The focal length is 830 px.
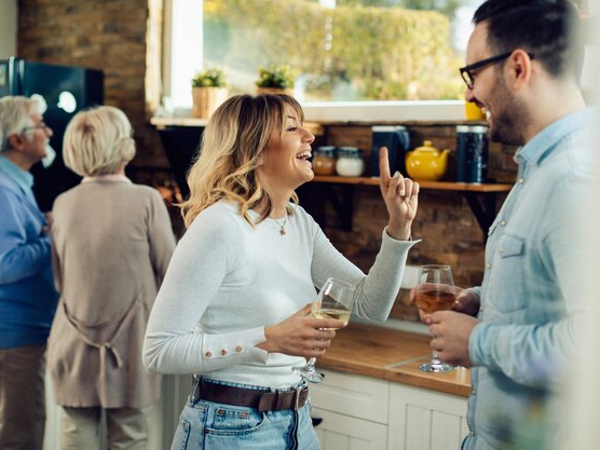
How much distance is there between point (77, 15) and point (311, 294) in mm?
2948

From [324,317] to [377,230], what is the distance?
6.05ft

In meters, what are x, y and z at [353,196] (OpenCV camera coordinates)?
(0.22, -0.12, 3.44)

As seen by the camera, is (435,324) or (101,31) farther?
(101,31)

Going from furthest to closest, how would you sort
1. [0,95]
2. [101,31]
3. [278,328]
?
1. [101,31]
2. [0,95]
3. [278,328]

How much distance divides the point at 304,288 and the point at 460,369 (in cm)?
100

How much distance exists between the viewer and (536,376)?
42.9 inches

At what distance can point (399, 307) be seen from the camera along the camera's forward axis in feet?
10.9

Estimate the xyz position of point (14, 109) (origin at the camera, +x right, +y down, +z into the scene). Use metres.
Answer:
(-1.08, -0.44, 3.10)

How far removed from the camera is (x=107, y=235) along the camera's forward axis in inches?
105

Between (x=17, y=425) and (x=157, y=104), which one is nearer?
(x=17, y=425)

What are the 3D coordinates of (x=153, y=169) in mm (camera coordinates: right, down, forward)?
(-709, -267, 4001)

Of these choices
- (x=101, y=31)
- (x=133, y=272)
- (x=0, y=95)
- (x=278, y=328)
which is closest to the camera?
(x=278, y=328)

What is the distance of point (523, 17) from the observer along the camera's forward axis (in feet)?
3.89

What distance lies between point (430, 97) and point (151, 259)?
4.31 ft

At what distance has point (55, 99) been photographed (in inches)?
142

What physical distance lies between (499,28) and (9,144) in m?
2.29

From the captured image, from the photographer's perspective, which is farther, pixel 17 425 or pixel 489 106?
pixel 17 425

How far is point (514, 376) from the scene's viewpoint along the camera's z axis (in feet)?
3.69

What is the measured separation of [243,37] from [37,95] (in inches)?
38.4

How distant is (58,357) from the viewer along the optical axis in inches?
110

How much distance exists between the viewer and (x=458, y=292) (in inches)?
62.8

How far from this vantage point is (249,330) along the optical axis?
1.58m
